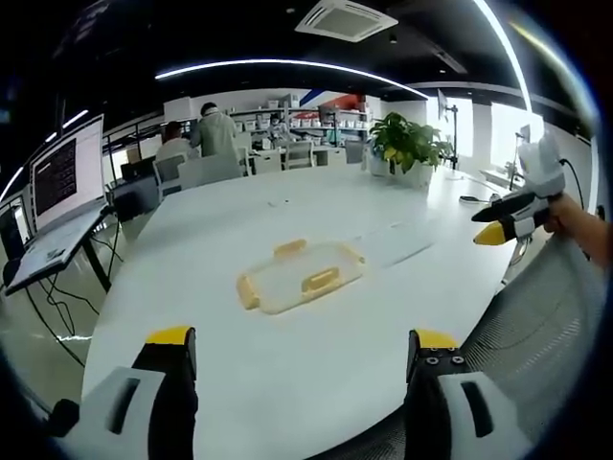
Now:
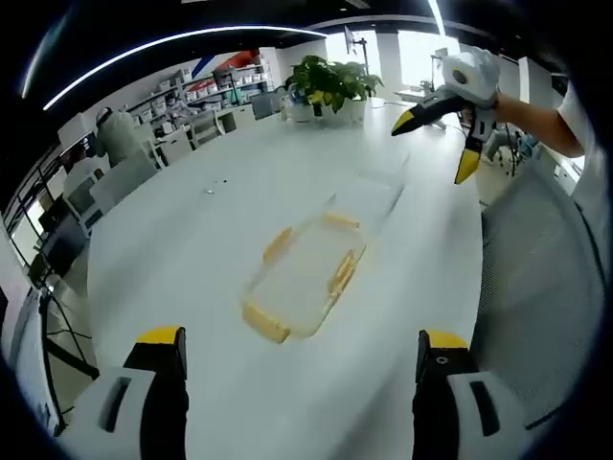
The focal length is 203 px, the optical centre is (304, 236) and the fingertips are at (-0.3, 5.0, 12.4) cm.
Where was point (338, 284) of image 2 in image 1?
[314, 288]
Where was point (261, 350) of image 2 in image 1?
[232, 308]
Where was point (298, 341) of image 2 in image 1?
[261, 314]
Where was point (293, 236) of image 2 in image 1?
[307, 249]
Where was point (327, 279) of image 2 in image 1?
[302, 279]
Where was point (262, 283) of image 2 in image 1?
[265, 270]
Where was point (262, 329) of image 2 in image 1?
[243, 296]
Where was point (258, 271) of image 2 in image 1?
[266, 262]
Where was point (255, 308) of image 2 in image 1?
[248, 282]
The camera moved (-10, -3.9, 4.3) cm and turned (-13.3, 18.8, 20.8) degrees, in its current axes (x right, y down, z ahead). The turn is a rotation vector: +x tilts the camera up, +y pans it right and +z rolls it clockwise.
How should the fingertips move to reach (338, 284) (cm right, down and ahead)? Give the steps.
Same point in image 1: (314, 288)
Lens distortion: small
Without the rotation = (314, 288) rotated by (13.3, -18.8, -20.8) degrees = (257, 246)
Shift in x = 257 - 338 = -81 px
Pixels from centre = 257 - 304 = -47 px
Depth = (focal length * move right - pixels from centre * move ahead) / shift = (203 * (-10) - (-47) * 4.3) / (-81) = (-2030 - (-202.1)) / (-81) = -1827.9 / (-81) = 22.6 cm
Right of the camera = (x - centre x) * depth / focal length = (338 - 304) * 22.6 / 203 = 3.8 cm
Down from the camera = (y - centre y) * depth / focal length = (284 - 236) * 22.6 / 203 = 5.3 cm
Offset = (right, down, depth) - fingertips = (3.8, 5.3, 22.6) - (-0.3, 5.0, 12.4) = (4.1, 0.3, 10.2) cm
Between the fingers? no
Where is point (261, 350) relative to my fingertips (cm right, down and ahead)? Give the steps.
Same point in image 1: (232, 308)
Lens distortion: large, but it has little effect on this depth
Without the rotation = (232, 308) rotated by (13.3, -18.8, -20.8) degrees = (182, 301)
Shift in x = 182 - 261 = -79 px
Pixels from centre = 182 - 304 = -122 px
Depth = (focal length * move right - pixels from centre * move ahead) / shift = (203 * (-10) - (-122) * 4.3) / (-79) = (-2030 - (-524.6)) / (-79) = -1505.4 / (-79) = 19.1 cm
Right of the camera ~ -4.5 cm
Down from the camera ~ 12.2 cm
Offset = (right, down, depth) - fingertips = (-4.5, 12.2, 19.1) - (-0.3, 5.0, 12.4) = (-4.2, 7.2, 6.7) cm
Between the fingers? no
